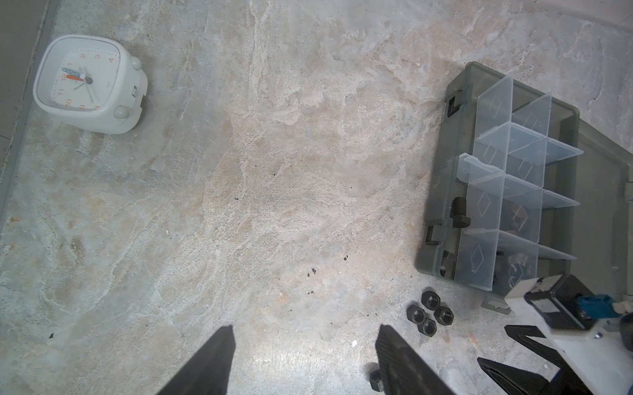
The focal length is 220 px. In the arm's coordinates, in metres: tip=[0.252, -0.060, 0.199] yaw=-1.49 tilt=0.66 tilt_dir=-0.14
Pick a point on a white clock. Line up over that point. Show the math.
White clock: at (91, 84)
Where the gripper would land: (278, 280)
Error right in the image ≈ -0.210 m
Error up in the image ≈ 0.206 m
Image right, in the arm's axes = (cos(yaw), sin(yaw)) = (cos(-1.49), sin(-1.49)) = (0.081, -0.997)
Image up, in the arm's axes = (-sin(yaw), cos(yaw)) = (0.997, 0.081)
Move = error right × image right + error up × image up = -0.210 × (0.081, -0.997) + 0.206 × (0.997, 0.081) = (0.188, 0.226) m
Target = tip + move = (0.252, -0.060) + (0.188, 0.226) = (0.440, 0.166) m
Length of the move = √(0.188² + 0.226²) = 0.294 m
Lined up before moving (within 0.02 m)? 0.294 ≥ 0.02, so no
